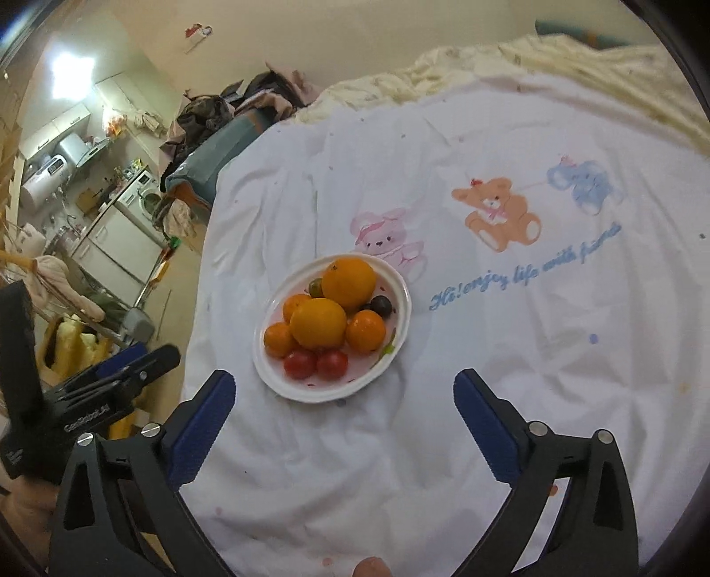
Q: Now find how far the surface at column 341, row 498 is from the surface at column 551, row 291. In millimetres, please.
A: 287
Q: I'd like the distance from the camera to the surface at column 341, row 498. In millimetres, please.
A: 200
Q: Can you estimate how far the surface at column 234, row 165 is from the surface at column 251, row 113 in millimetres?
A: 355
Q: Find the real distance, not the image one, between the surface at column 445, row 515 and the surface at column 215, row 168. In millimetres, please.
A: 726
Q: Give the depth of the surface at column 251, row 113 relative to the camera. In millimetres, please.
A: 754
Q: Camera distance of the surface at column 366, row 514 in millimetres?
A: 181
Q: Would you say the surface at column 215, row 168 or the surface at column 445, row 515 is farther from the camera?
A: surface at column 215, row 168
